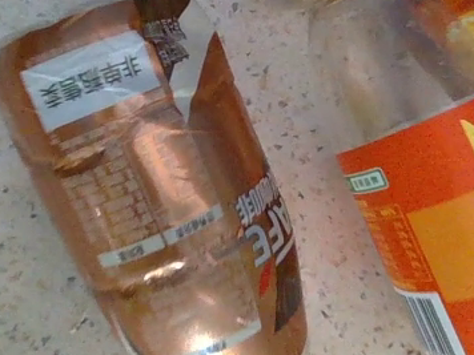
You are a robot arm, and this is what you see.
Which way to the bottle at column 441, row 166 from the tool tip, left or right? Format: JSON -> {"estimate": "right"}
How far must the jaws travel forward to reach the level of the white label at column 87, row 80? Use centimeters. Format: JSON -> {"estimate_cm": 3.5}
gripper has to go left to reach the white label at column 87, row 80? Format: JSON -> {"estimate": true}
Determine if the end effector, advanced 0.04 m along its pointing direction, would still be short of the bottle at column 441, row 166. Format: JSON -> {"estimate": true}
